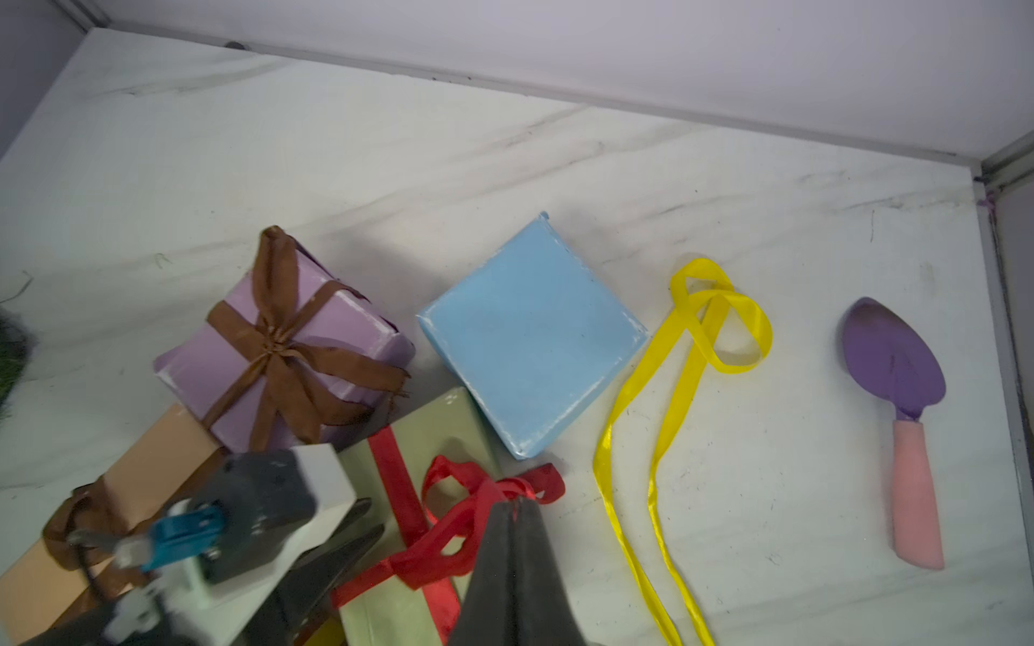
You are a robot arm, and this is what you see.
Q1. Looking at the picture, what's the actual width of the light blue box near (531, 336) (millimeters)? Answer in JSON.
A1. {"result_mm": 129}

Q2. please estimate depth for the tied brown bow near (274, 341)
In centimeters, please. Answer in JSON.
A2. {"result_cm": 27.4}

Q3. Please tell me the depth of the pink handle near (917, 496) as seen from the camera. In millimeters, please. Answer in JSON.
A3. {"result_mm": 285}

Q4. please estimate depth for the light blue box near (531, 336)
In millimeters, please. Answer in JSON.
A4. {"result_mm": 276}

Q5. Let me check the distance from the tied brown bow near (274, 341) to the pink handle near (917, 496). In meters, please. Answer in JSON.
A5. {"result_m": 0.511}

